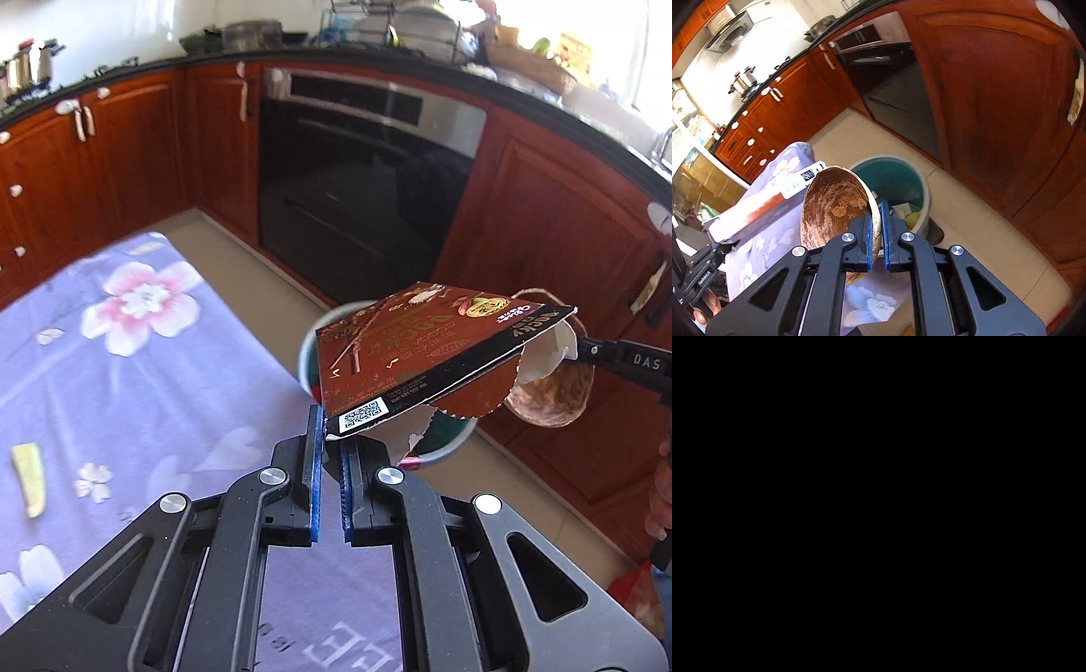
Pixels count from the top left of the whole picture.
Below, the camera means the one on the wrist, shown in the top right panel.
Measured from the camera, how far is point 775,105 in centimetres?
105.0

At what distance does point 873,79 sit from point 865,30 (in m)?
0.260

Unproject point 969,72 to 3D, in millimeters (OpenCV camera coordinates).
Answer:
(178, -181, 229)

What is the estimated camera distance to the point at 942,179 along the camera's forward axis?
0.726 m

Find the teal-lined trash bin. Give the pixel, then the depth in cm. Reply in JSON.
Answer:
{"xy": [892, 178], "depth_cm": 42.6}

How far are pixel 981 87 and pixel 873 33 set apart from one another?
13.18 inches

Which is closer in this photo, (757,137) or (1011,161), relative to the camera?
(1011,161)

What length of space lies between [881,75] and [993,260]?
839 millimetres

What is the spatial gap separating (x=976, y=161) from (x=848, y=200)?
431mm

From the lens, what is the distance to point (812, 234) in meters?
0.137

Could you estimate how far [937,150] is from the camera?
0.609m

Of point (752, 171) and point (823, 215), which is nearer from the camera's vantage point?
point (823, 215)

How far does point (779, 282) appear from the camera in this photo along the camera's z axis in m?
0.046

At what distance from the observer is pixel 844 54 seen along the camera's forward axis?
0.596 m

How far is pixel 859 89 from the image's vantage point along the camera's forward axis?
2.659 feet

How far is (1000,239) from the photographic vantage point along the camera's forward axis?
44.7 centimetres

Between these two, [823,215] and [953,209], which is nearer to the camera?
[823,215]

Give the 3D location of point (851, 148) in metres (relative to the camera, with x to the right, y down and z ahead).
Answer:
(-0.188, -0.136, 1.159)
